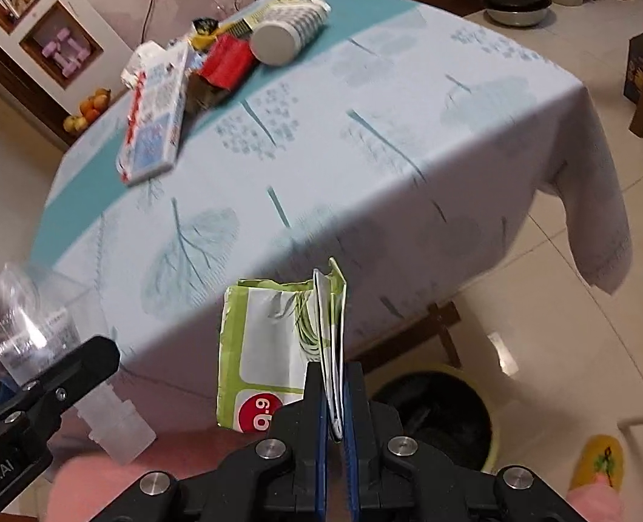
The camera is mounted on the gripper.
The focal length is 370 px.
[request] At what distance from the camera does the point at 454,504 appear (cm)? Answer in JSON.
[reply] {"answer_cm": 5.6}
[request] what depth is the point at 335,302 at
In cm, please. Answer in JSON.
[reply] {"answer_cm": 12.2}
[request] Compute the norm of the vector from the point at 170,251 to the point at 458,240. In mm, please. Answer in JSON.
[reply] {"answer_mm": 225}
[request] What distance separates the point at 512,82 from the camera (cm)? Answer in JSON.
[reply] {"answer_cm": 21.5}
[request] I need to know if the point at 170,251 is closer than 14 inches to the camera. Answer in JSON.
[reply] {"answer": true}
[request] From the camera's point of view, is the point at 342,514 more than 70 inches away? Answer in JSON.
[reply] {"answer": false}
